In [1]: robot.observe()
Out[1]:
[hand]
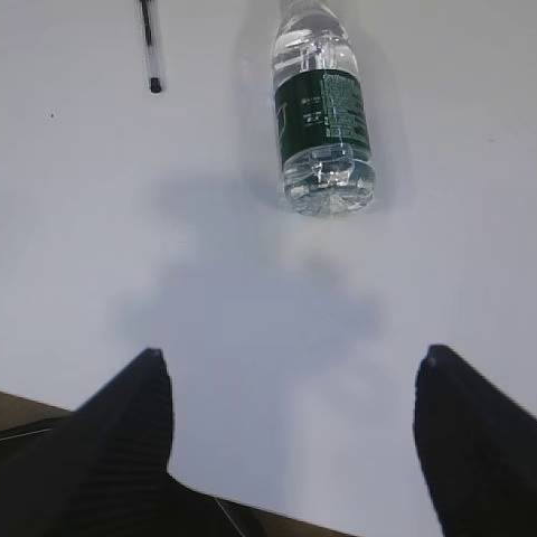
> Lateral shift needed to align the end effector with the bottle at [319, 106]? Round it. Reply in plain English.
That's 1 inch right.
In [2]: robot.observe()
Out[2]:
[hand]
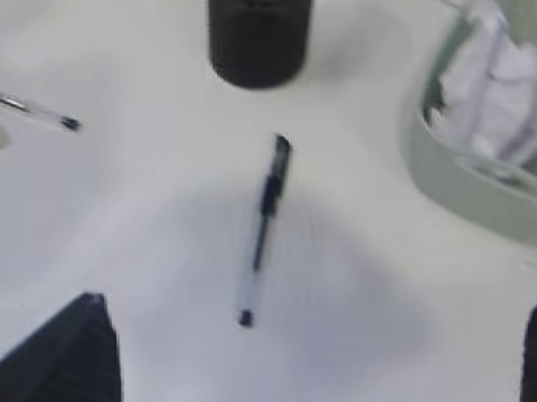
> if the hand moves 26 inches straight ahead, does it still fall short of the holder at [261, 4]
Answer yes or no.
no
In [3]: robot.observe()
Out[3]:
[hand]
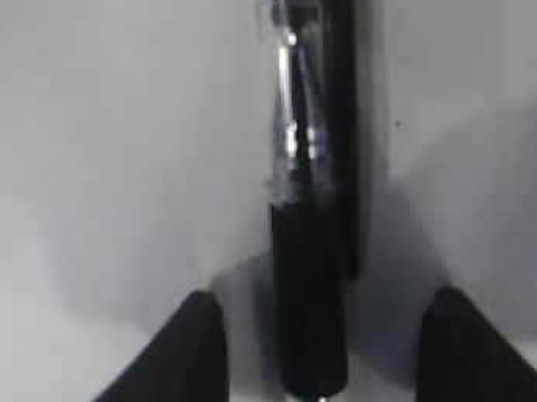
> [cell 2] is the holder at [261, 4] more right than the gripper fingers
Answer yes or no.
no
